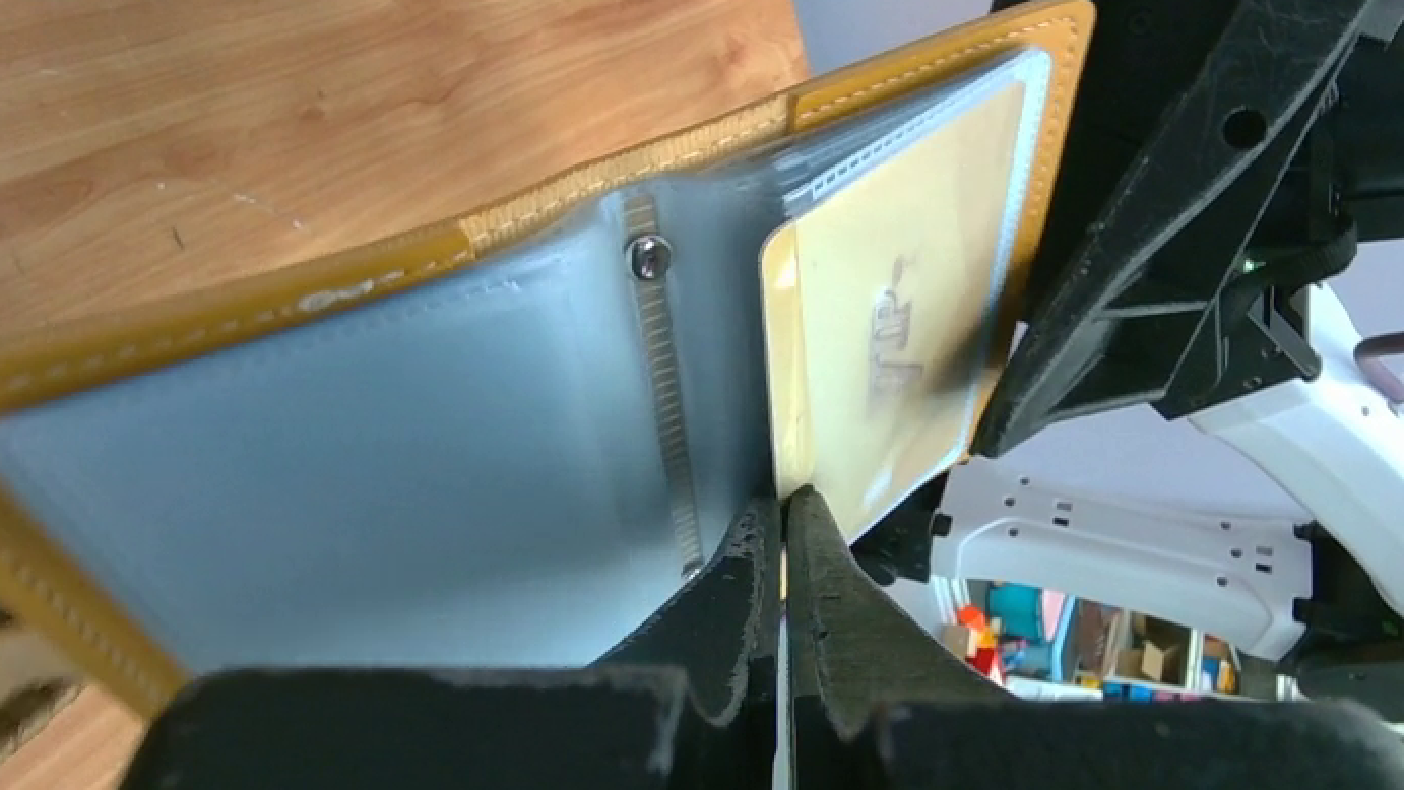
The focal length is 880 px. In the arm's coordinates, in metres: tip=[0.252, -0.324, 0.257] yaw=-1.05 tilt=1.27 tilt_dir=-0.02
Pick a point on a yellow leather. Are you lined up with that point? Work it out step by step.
Yellow leather: pixel (3, 376)
Going straight down, the gripper lands at: (110, 475)
Offset right in the picture ~ -0.097 m
Offset up in the picture ~ 0.014 m
Picture right, in the arm's axes = (cos(yaw), sin(yaw)) = (cos(-1.05), sin(-1.05)) = (0.498, -0.867)
Picture up, in the arm's axes = (-sin(yaw), cos(yaw)) = (0.867, 0.498)
Move = offset right * picture right + offset up * picture up = -0.097 * (0.498, -0.867) + 0.014 * (0.867, 0.498) = (-0.036, 0.091) m
New position = tip + move = (0.252, -0.324) + (-0.036, 0.091) = (0.216, -0.233) m
Distance to move = sqrt((-0.036)**2 + 0.091**2) = 0.098 m
Lined up (within 0.02 m)? 0.098 >= 0.02, so no
